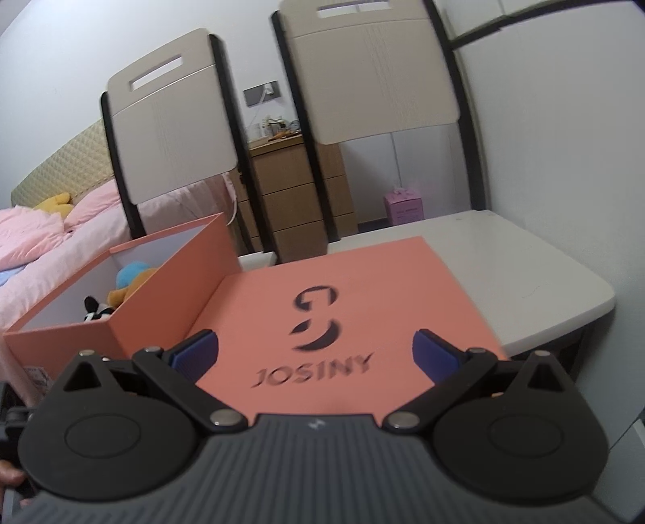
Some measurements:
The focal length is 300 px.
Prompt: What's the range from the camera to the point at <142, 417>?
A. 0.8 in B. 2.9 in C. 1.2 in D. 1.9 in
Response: D

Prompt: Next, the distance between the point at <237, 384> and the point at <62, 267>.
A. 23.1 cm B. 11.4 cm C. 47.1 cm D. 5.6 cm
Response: C

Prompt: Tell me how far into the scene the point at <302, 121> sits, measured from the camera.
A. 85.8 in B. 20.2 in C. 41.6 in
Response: B

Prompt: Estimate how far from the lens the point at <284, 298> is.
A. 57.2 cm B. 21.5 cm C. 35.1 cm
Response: C

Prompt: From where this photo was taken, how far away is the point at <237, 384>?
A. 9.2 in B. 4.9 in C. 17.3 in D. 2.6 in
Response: A

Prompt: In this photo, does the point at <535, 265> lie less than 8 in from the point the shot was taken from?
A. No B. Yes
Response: A

